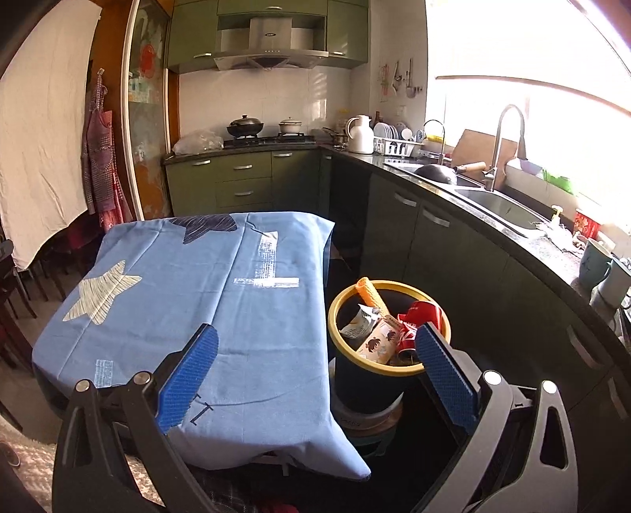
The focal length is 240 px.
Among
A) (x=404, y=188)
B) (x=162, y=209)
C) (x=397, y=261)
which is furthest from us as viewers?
(x=162, y=209)

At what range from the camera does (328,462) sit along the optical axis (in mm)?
201

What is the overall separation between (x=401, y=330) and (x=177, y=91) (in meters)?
2.593

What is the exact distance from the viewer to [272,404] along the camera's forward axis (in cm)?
24.1

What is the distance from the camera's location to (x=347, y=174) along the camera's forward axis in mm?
1409

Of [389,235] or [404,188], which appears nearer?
[404,188]

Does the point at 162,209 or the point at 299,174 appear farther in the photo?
the point at 299,174

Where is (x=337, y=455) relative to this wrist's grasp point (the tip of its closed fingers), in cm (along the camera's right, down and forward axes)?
(2.6, 18.0, 7.6)

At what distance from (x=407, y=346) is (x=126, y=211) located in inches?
64.13

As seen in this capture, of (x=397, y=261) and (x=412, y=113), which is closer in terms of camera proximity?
(x=397, y=261)

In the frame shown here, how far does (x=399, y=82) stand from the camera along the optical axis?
1435 millimetres

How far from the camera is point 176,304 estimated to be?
37.3cm

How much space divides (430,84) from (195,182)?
6.286ft

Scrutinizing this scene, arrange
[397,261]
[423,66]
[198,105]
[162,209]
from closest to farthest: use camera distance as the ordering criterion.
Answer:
1. [397,261]
2. [423,66]
3. [162,209]
4. [198,105]

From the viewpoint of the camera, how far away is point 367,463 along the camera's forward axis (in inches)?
24.87

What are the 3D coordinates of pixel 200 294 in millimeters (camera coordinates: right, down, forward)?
(-200, 60, 397)

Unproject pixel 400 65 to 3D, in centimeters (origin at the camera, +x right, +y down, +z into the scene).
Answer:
(68.0, -152.5, 135.0)

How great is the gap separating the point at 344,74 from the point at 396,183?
1.905 metres

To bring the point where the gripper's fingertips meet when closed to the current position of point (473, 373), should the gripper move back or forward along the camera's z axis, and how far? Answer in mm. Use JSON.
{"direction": "back", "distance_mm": 61}

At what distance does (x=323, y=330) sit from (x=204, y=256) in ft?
1.057

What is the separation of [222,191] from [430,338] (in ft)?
6.563

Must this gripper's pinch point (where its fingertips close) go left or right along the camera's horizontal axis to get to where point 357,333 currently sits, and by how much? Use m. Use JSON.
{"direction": "right", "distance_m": 0.080}

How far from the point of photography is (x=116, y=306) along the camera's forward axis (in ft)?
1.142

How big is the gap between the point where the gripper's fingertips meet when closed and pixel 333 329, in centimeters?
28.3

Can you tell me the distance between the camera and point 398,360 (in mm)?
384

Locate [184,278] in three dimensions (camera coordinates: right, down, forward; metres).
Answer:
(-0.256, 0.034, 0.436)

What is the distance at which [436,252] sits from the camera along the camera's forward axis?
0.751 metres
